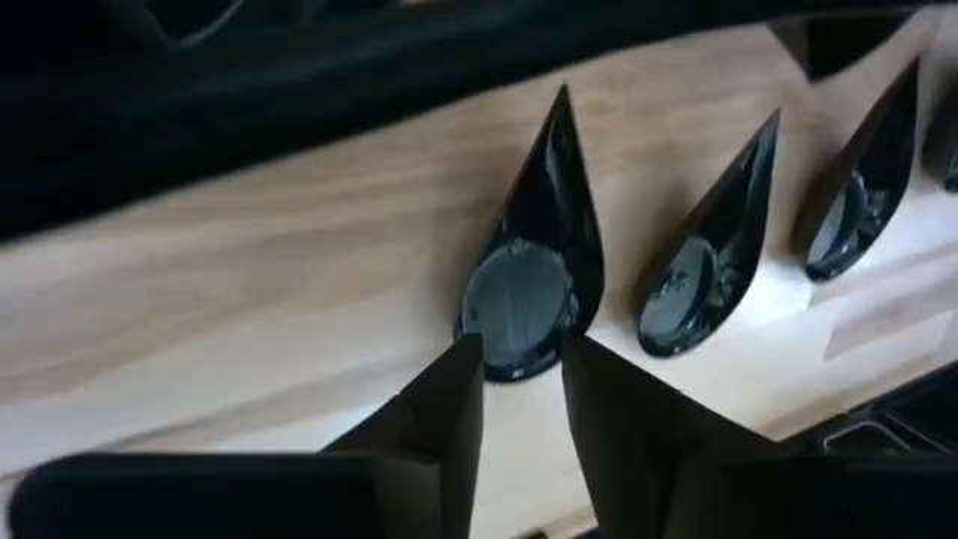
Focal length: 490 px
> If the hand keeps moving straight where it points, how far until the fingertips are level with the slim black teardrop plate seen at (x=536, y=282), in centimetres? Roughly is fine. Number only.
4
